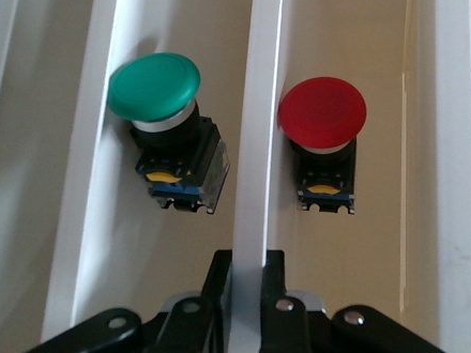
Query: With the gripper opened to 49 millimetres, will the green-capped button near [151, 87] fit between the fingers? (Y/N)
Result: Y
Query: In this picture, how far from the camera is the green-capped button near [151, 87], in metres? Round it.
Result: Roughly 0.17 metres from the viewpoint.
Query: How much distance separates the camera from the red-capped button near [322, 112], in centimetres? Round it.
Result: Close to 18 centimetres.
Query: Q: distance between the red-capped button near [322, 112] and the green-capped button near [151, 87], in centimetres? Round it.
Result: Roughly 7 centimetres in a straight line.
